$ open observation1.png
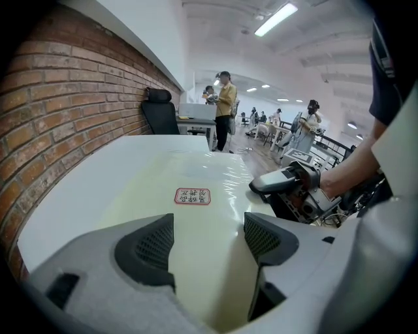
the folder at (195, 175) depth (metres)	0.14
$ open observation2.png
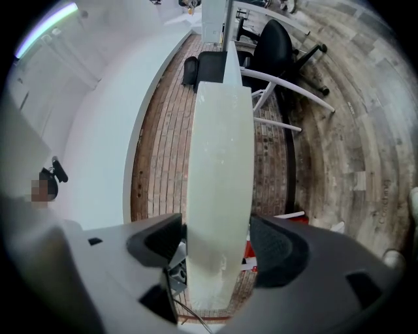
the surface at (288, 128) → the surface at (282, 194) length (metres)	0.62
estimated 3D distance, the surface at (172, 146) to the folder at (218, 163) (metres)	0.78
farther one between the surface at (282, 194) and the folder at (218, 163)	surface at (282, 194)
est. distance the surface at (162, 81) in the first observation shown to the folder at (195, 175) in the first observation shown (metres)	1.74
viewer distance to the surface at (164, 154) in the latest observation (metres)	0.77
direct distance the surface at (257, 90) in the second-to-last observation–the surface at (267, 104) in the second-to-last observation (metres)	0.89
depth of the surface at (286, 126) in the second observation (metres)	0.74
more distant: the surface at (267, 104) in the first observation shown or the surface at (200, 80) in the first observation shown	surface at (267, 104) in the first observation shown
